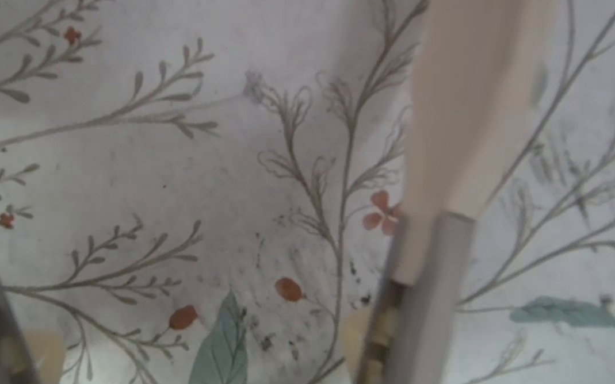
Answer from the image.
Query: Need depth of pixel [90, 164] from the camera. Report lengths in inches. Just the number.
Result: 3.6
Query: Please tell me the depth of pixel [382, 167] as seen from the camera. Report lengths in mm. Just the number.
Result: 114
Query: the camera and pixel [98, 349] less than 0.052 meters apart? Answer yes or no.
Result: No.
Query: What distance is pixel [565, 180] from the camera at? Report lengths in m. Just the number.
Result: 0.127
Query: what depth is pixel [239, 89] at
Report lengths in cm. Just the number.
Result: 10.1
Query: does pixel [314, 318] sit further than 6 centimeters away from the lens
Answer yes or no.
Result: Yes.
